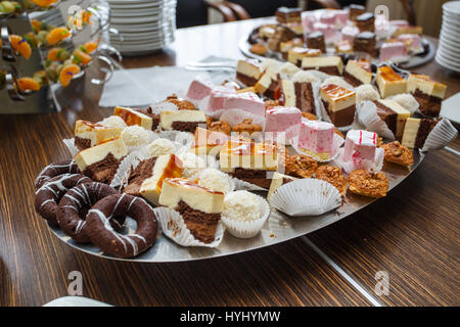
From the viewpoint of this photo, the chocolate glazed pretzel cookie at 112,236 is 54.6 cm away.
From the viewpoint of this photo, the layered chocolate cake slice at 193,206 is 58.0 cm away.
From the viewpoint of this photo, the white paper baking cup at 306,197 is 59.8 cm away.
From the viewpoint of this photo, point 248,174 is 64.7 cm away.
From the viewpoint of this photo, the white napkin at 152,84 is 100.4 cm away.
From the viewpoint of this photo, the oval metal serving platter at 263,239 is 58.0 cm away.
